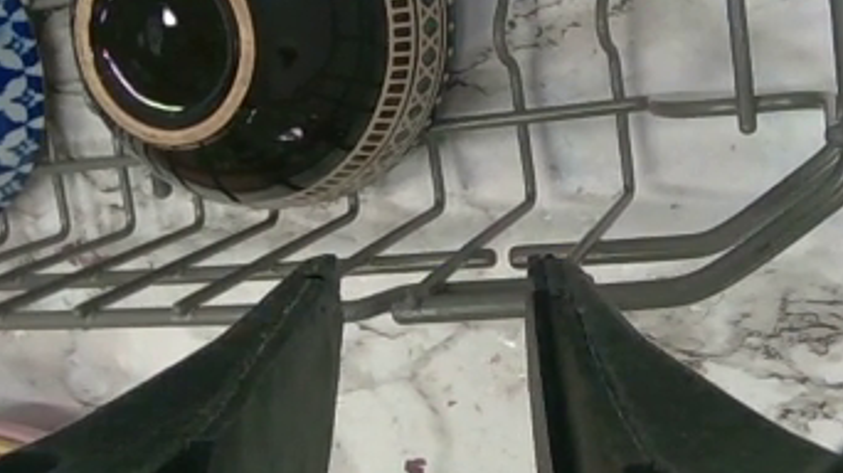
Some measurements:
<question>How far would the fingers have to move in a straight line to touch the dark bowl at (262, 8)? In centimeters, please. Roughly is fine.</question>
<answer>Measured at the fingertips, my distance to the dark bowl at (262, 8) is 11 centimeters.</answer>
